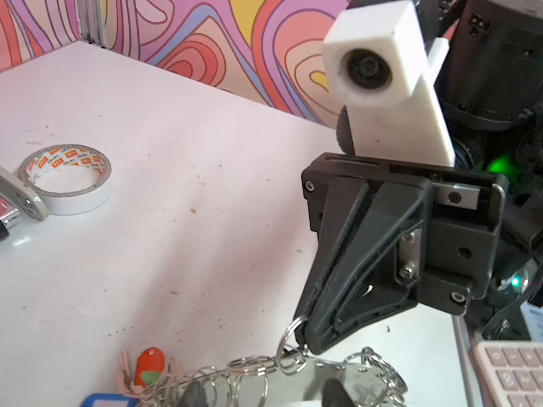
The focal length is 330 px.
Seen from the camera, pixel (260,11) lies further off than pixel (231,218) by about 8.3 inches.
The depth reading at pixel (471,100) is 7.8 inches.
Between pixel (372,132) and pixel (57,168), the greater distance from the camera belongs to pixel (57,168).
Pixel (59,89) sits 20.7 inches from the camera.
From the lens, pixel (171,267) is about 13.4 inches away.
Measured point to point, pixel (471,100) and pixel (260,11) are 20.5 inches apart.
